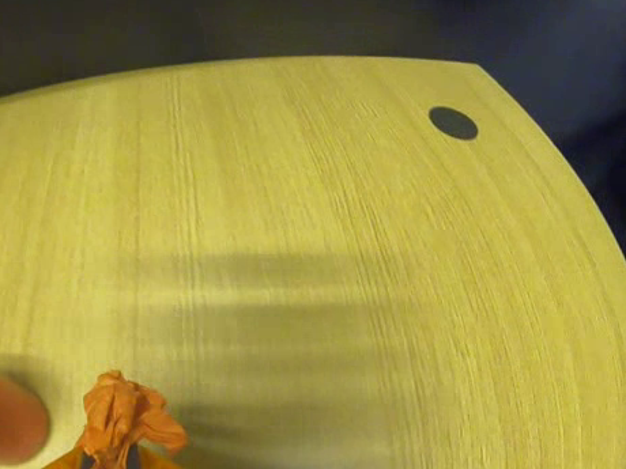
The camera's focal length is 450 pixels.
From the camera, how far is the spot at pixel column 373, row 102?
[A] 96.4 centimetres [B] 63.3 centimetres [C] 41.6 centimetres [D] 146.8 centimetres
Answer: C
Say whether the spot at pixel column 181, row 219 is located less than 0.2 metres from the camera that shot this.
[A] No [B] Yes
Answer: A
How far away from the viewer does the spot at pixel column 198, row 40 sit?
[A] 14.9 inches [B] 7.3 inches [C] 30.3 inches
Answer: A
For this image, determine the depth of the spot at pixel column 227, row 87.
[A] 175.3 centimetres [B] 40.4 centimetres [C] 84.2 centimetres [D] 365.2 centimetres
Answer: B
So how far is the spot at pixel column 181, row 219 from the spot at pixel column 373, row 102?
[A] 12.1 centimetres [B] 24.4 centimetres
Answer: B
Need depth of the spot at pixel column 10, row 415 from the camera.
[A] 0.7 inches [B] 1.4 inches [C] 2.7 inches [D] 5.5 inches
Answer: D
